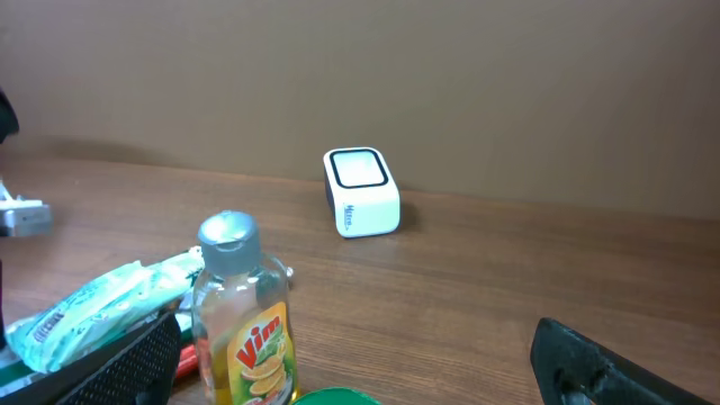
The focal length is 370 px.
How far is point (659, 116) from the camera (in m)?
0.499
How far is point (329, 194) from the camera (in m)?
0.527
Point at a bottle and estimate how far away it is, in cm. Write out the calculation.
Pixel: (241, 321)
Endpoints: (193, 314), (287, 304)
Size in pixels = sqrt((287 - 193)^2 + (314 - 304)^2) = 95 px
Real size ≈ 5.2 cm
Distance from the camera = focal length * real size / size in pixels = 370 * 5.2 / 95 = 20.3 cm
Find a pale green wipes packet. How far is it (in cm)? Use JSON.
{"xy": [88, 320], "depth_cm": 29.5}
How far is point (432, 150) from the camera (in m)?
0.597
